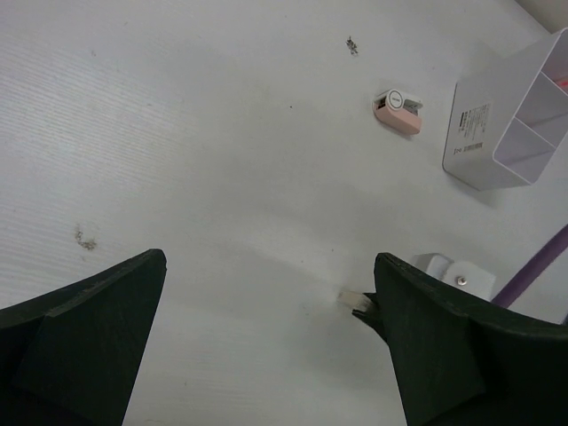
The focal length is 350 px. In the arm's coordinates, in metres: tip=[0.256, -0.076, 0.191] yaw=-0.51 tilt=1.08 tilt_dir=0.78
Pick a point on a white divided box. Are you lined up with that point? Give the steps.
White divided box: at (470, 129)
Where the gripper would land, going straight down: (180, 259)
Error right in the image ≈ 0.348 m
Error up in the image ≈ 0.171 m
Image right, in the arm's axes = (cos(yaw), sin(yaw)) = (cos(-0.51), sin(-0.51)) = (0.873, -0.488)
Image up, in the arm's axes = (-sin(yaw), cos(yaw)) = (0.488, 0.873)
Move = error right · image right + error up · image up = 0.348 · (0.873, -0.488) + 0.171 · (0.488, 0.873) = (0.387, -0.021) m
Goal = tip + move = (0.256, -0.076) + (0.387, -0.021) = (0.643, -0.097) m
Distance to move = √(0.387² + (-0.021)²) = 0.388 m
Lined up (within 0.02 m)? 0.388 ≥ 0.02, so no
